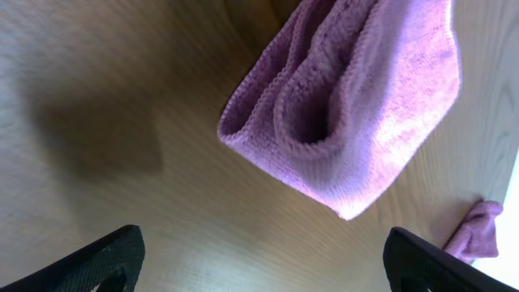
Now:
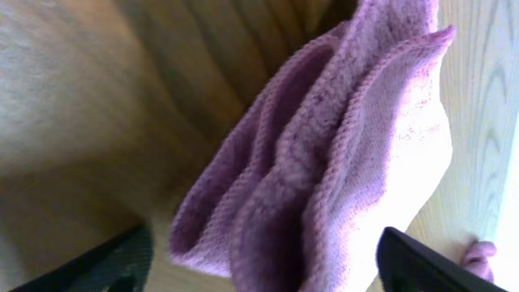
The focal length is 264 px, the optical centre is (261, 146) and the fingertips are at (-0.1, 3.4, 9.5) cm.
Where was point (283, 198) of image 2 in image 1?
[314, 83]
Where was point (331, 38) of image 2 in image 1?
out of view
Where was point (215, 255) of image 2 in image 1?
[257, 138]
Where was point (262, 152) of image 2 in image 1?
[295, 57]
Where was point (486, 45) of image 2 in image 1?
out of view
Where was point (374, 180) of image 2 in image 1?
[386, 96]
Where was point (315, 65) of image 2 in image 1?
out of view
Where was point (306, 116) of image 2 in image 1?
[334, 19]
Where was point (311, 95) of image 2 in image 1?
[339, 2]
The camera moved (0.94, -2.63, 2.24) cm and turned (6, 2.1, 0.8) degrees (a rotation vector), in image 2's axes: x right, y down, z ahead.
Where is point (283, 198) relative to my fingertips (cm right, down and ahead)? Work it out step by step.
In image 1: (314, 83)
Lens distortion: small
Corrected for the turn = (314, 83) rotated by (-6, -2.1, -0.8) degrees = (302, 111)
Disparity in y = 111 - 198 = -87 px
Pixels from centre = 111 - 146 = -35 px
Depth = (focal length * move down - pixels from centre * move ahead) / disparity = (264 * (-2.63) - (-35) * 2.24) / (-87) = (-694.32 - (-78.4)) / (-87) = -615.92 / (-87) = 7.1 cm
Right of the camera = (x - centre x) * depth / focal length = (283 - 261) * 7.1 / 264 = 0.6 cm
Down from the camera = (y - centre y) * depth / focal length = (198 - 146) * 7.1 / 264 = 1.4 cm
Offset = (right, down, depth) - fingertips = (0.6, 1.4, 7.1) - (-0.1, 3.4, 9.5) = (0.7, -2.0, -2.4) cm
Would the fingertips close on that exact spot? no
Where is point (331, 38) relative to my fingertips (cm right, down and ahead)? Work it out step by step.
In image 1: out of view, so can't triangulate
Depth ~ 9.2 cm
Right of the camera = (x - centre x) * depth / focal length = (331 - 261) * 9.2 / 264 = 2.4 cm
Down from the camera = (y - centre y) * depth / focal length = (38 - 146) * 9.2 / 264 = -3.8 cm
Offset = (right, down, depth) - fingertips = (2.4, -3.8, 9.2) - (-0.1, 3.4, 9.5) = (2.5, -7.2, -0.3) cm
Would the fingertips close on that exact spot? no
